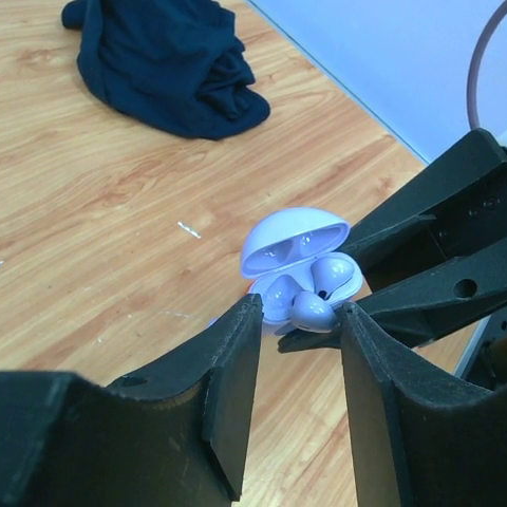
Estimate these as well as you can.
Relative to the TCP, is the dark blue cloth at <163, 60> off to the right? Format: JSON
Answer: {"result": false}
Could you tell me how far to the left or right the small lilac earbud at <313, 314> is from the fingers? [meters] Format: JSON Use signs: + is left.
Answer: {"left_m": -0.006}
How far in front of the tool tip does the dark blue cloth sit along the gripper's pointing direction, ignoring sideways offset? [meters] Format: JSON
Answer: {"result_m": 0.341}
